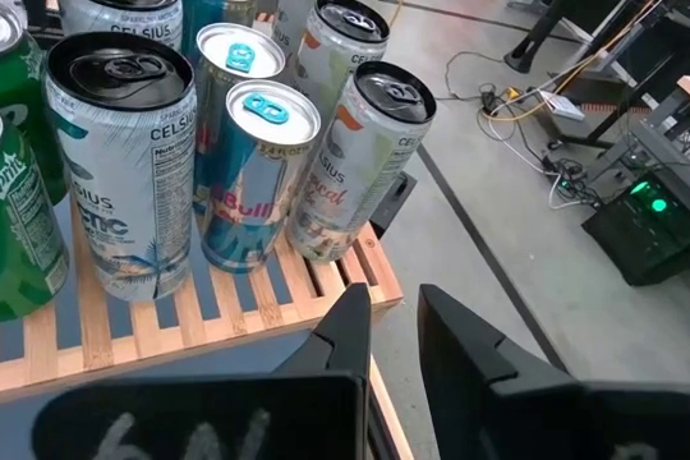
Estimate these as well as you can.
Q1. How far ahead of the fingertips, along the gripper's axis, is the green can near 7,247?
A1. 0.08 meters

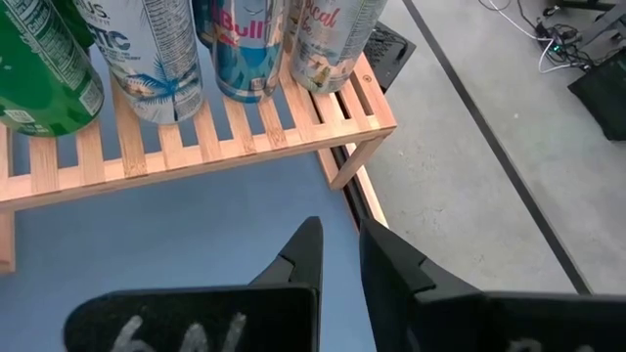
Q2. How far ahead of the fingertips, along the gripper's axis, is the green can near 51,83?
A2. 0.09 meters

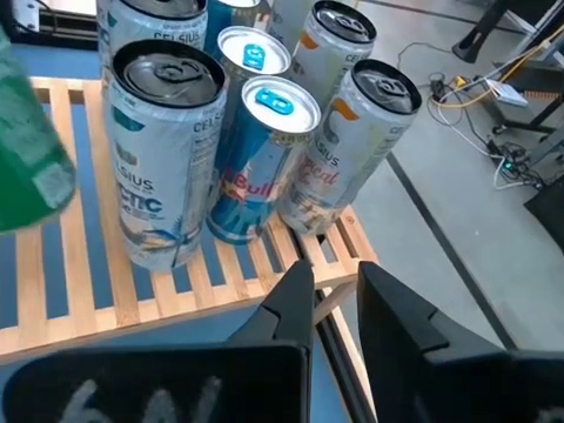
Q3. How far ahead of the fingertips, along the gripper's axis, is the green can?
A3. 0.08 meters

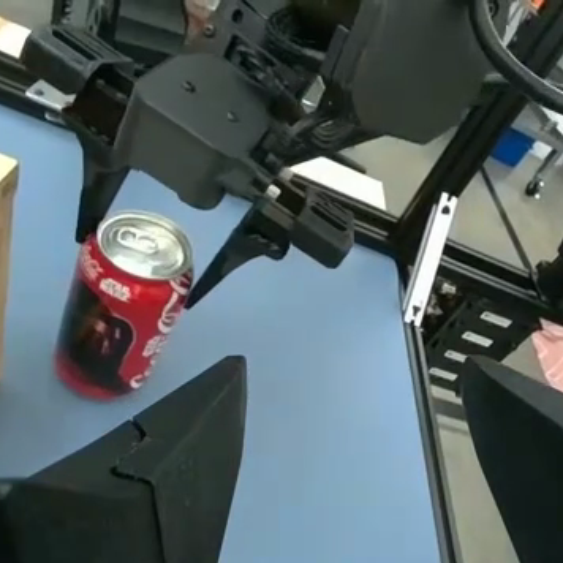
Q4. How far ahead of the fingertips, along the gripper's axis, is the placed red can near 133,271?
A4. 0.17 meters

